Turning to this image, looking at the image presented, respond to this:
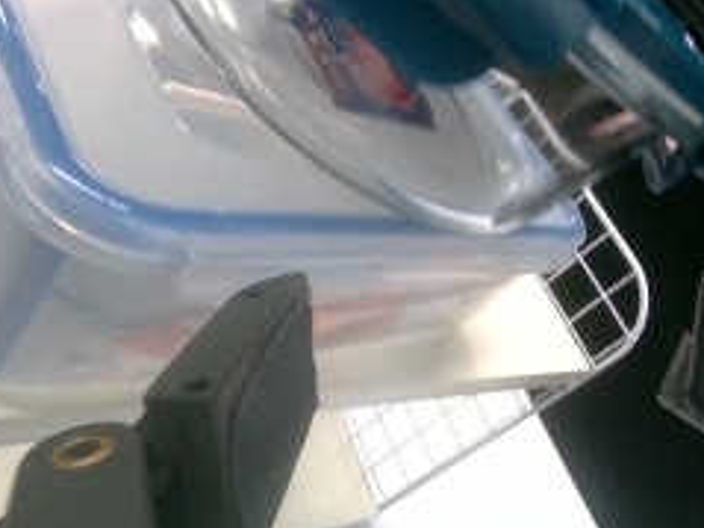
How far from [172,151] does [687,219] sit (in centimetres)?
124.2

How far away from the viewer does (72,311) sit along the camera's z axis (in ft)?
0.425

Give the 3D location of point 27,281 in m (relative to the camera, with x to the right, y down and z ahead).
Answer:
(-0.059, 0.003, 0.127)

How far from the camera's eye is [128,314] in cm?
13.5

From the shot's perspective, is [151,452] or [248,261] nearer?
[151,452]

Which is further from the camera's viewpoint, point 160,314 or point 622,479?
point 622,479

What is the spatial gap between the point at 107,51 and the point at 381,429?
39.9 centimetres

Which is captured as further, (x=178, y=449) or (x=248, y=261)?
(x=248, y=261)

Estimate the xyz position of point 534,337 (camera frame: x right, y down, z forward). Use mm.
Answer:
(89, 36, 303)

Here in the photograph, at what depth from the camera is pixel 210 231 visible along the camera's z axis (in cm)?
11.6

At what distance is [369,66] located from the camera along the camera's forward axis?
0.177m

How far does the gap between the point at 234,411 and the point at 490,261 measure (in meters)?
0.129

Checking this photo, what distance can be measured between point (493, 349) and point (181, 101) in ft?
0.610

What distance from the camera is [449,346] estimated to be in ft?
0.837

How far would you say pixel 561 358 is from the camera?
306 mm

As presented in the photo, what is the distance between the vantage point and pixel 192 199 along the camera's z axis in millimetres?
117

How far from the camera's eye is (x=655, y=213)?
47.42 inches
